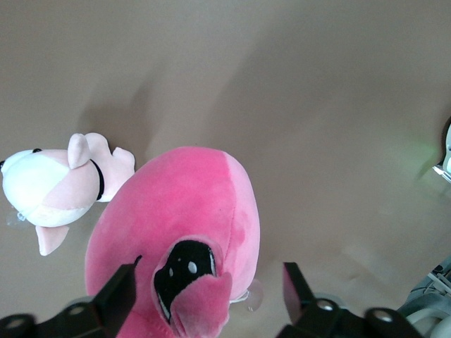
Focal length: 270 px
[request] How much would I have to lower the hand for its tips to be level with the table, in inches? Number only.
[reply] 13.6
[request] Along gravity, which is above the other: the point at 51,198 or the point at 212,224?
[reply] point at 212,224
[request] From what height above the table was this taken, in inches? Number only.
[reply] 18.9
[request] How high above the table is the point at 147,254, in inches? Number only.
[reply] 13.5
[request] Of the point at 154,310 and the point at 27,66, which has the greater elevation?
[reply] point at 154,310
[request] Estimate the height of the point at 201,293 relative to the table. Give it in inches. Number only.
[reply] 14.7
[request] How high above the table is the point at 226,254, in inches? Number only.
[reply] 13.7
